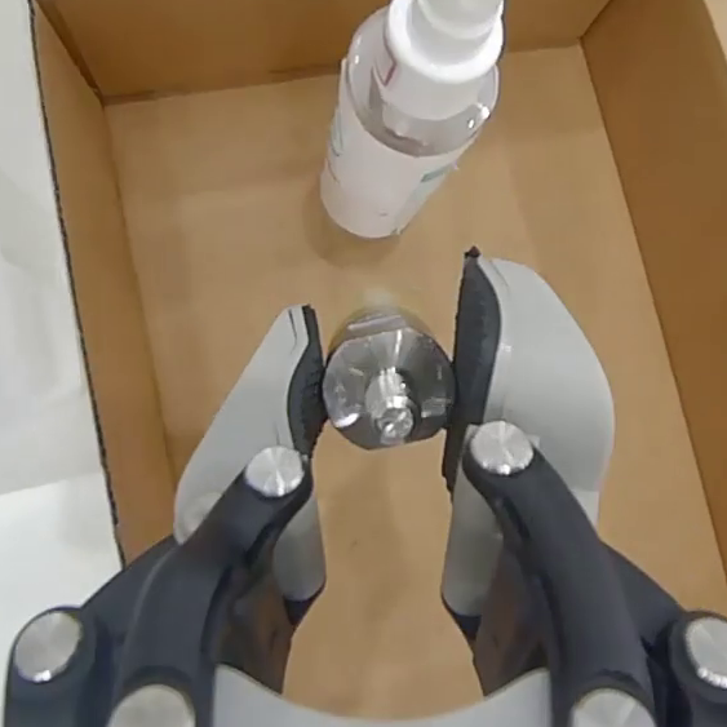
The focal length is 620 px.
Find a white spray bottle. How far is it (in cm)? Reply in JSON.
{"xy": [415, 97], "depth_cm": 14.1}
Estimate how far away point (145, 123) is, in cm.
23.0
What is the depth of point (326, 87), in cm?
24.6
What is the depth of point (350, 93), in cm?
15.6
